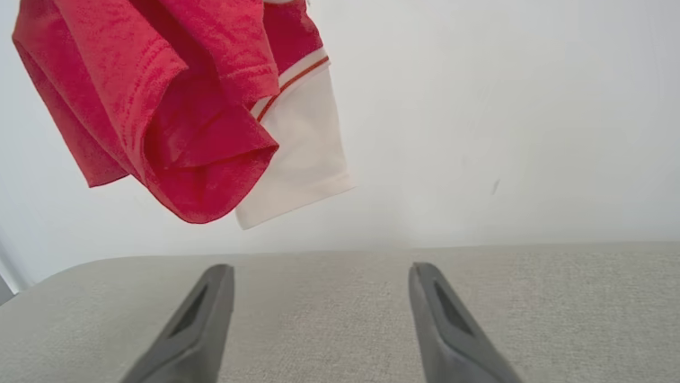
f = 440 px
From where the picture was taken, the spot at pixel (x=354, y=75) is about 51.7 centimeters away.
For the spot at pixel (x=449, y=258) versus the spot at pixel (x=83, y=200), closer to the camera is the spot at pixel (x=449, y=258).
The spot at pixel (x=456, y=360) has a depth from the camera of 7.8 centimeters.
